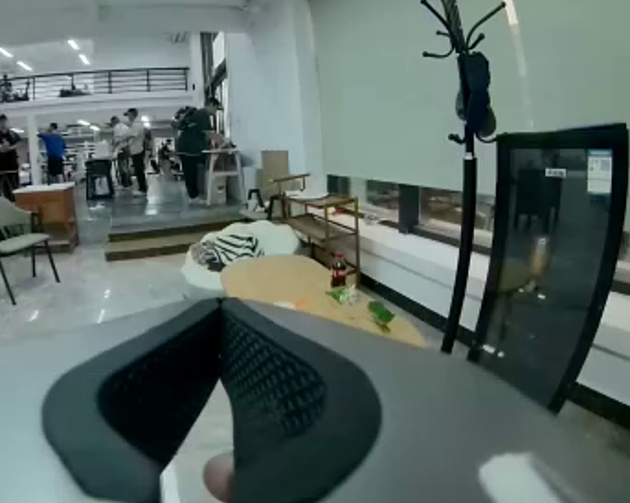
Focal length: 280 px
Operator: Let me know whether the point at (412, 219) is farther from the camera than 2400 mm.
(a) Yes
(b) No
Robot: (a) Yes
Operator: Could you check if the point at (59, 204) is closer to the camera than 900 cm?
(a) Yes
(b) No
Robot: (a) Yes
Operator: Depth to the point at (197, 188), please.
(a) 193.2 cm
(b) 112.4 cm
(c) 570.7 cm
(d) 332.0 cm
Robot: (c) 570.7 cm
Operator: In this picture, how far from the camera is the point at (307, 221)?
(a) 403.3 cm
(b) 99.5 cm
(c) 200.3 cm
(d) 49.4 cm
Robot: (a) 403.3 cm
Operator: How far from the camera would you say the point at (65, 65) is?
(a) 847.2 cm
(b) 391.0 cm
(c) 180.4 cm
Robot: (b) 391.0 cm
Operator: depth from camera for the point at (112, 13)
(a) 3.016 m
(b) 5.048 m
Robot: (a) 3.016 m
